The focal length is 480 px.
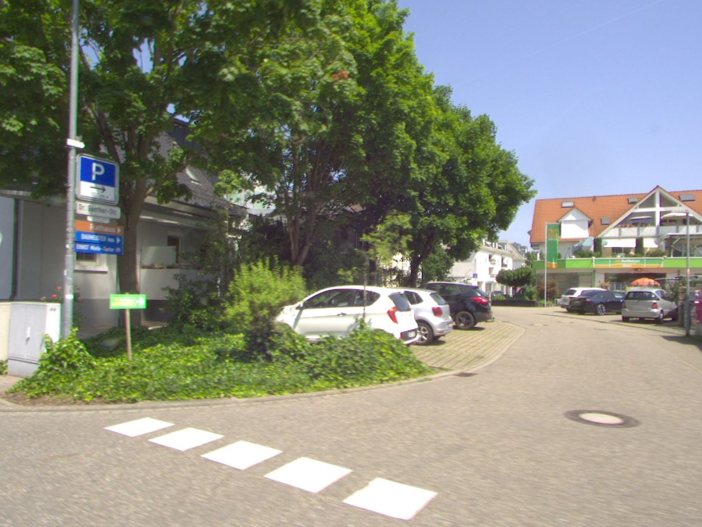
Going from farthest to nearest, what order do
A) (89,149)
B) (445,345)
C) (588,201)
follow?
(588,201)
(445,345)
(89,149)

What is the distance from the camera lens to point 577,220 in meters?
50.1

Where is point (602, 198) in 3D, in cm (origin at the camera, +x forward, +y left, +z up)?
(5539, -2912, 718)

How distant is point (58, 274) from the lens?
1373 centimetres

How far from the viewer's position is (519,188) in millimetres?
23072

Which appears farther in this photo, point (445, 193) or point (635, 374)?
point (445, 193)

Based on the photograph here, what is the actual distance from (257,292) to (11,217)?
954cm

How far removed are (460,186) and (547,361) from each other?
11.4 m

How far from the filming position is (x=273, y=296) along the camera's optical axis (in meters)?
7.44

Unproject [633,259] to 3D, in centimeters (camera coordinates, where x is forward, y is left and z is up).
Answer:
(3987, -2352, 29)

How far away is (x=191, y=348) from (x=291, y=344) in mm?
2110

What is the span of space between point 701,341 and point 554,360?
801 cm

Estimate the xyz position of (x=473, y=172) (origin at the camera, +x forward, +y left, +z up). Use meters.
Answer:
(19.74, -5.04, 3.60)

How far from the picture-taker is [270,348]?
310 inches

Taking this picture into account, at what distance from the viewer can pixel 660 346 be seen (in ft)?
43.8

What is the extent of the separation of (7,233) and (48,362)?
8397mm

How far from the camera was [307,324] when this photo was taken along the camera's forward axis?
1089cm

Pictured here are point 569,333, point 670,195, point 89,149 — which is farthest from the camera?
point 670,195

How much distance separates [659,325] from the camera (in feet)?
71.2

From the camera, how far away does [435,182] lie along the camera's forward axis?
18.8 meters

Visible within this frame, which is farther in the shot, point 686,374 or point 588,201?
point 588,201

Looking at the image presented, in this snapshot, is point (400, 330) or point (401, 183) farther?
point (401, 183)

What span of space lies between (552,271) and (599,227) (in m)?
10.0
